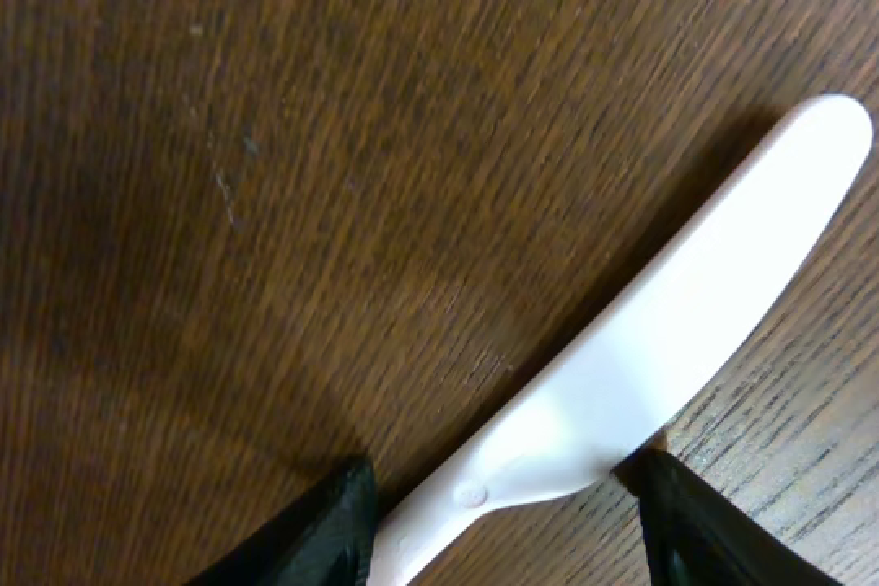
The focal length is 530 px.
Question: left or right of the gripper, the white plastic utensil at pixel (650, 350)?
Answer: right

